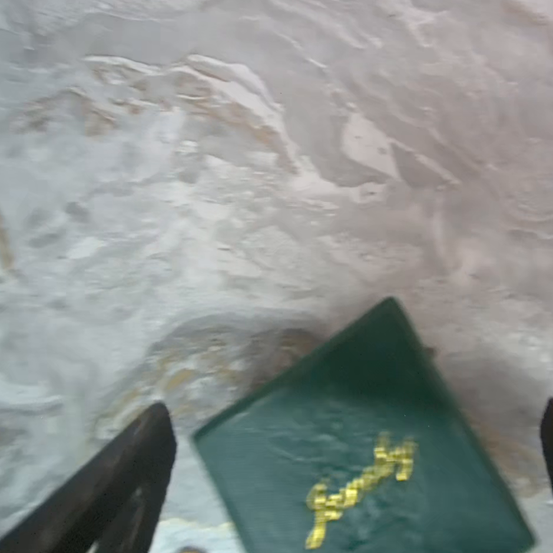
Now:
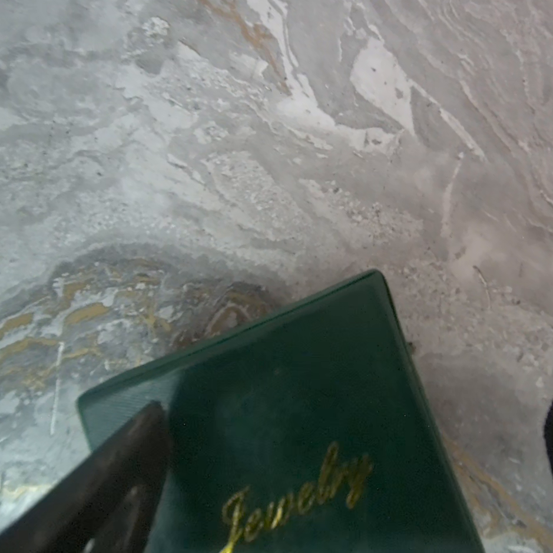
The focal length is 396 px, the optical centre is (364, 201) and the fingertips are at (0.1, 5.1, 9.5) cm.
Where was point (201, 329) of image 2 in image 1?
[266, 372]
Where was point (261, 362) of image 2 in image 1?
[314, 386]
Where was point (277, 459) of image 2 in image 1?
[341, 454]
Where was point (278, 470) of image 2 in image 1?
[344, 462]
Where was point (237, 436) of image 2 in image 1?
[309, 443]
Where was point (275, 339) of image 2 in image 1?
[322, 367]
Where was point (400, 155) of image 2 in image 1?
[392, 199]
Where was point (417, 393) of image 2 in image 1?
[440, 389]
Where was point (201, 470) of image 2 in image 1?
[287, 472]
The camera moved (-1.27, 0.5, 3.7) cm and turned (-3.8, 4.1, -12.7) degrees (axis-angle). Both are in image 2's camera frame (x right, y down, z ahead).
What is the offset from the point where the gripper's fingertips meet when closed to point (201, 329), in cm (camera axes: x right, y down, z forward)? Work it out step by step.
Match in image 1: (266, 372)
Lens distortion: small, but non-square pixels can throw off triangulation
Depth ≈ 13.9 cm
Right of the camera ≈ -5.7 cm
Down from the camera ≈ 4.2 cm
Offset = (right, down, depth) − fingertips = (-5.7, 4.2, 13.9) − (0.1, 5.1, 9.5) = (-5.8, -0.9, 4.4) cm
Would the fingertips close on that exact spot? no
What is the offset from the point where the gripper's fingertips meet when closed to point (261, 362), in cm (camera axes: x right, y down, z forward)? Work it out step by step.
Match in image 1: (314, 386)
Lens distortion: small, but non-square pixels can throw off triangulation
Depth ≈ 10.6 cm
Right of the camera ≈ -2.8 cm
Down from the camera ≈ 4.0 cm
Offset = (right, down, depth) − fingertips = (-2.8, 4.0, 10.6) − (0.1, 5.1, 9.5) = (-2.9, -1.1, 1.1) cm
Would the fingertips close on that exact spot? maybe
